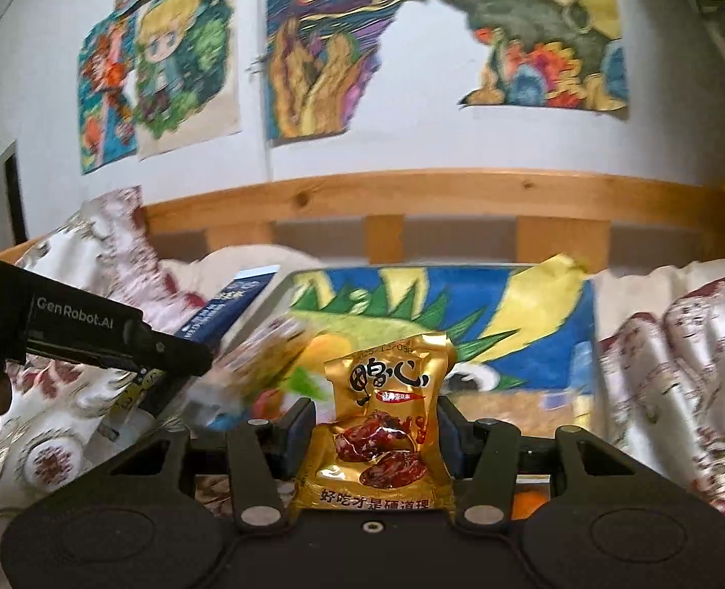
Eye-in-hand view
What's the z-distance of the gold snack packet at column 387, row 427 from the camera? 13.1 centimeters.
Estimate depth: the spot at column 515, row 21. 38.1 centimeters.
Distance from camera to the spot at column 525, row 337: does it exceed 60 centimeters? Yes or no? No.
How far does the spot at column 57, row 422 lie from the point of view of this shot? 26.4 centimeters.
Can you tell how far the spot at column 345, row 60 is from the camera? 47.1 centimeters.
